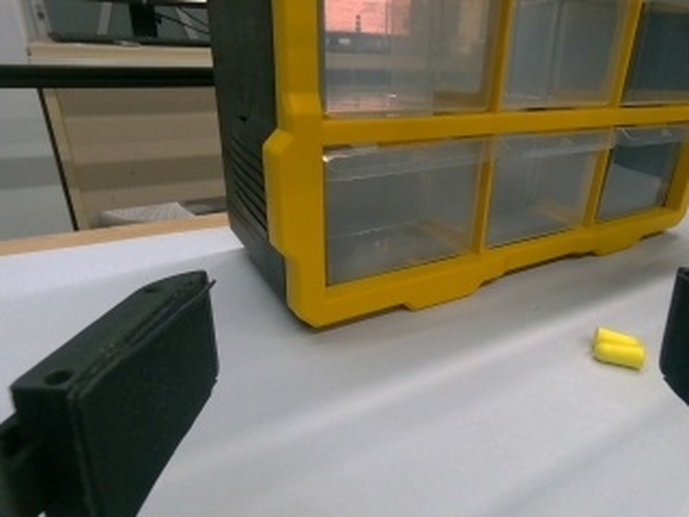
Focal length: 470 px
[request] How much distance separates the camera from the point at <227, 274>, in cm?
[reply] 34.0
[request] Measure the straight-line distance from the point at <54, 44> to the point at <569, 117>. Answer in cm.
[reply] 129.9
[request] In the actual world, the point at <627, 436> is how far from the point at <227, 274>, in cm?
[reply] 26.2
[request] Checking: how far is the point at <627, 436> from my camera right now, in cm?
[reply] 19.7
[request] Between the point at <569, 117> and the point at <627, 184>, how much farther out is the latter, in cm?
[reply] 7.4
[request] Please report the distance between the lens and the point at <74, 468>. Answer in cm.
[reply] 5.9
